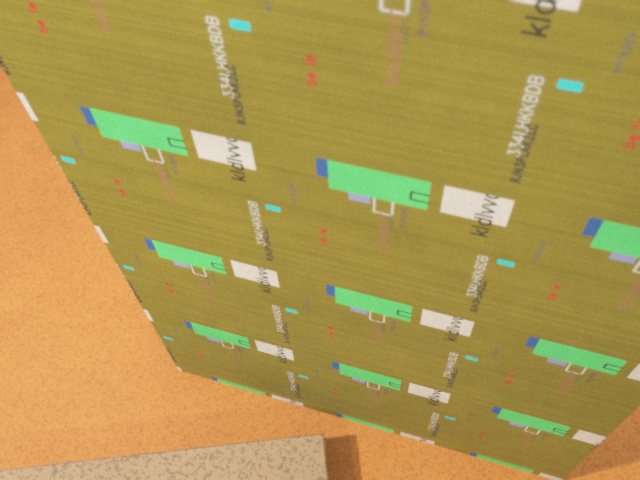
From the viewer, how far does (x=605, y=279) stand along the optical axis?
0.607 ft

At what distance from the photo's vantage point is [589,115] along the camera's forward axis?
0.458 feet

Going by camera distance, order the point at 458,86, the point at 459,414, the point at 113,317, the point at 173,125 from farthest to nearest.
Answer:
1. the point at 113,317
2. the point at 459,414
3. the point at 173,125
4. the point at 458,86

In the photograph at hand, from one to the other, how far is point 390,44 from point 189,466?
24.7cm

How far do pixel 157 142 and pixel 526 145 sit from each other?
101mm

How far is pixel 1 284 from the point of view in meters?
0.409

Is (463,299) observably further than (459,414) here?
No

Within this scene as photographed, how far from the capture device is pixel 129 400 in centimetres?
36.8

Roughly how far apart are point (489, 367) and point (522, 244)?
83 mm

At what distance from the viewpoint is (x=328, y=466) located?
13.59 inches

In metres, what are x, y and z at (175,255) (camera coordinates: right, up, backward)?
(-0.053, -0.006, -0.254)

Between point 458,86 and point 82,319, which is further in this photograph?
point 82,319

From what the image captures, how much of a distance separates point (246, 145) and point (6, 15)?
0.215 feet

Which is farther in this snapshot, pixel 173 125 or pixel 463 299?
pixel 463 299

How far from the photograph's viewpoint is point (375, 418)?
0.341 meters

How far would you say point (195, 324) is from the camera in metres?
0.308

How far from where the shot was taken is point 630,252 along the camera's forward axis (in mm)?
172

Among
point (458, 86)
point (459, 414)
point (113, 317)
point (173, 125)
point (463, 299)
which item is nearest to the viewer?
point (458, 86)

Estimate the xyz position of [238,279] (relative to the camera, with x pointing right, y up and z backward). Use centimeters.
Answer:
(-3.0, -1.4, -25.5)

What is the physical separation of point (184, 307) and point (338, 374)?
7.3cm

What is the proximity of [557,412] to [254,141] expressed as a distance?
166 millimetres

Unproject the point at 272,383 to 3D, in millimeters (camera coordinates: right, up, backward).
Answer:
(-23, -71, -344)

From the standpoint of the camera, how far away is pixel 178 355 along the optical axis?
1.158 ft
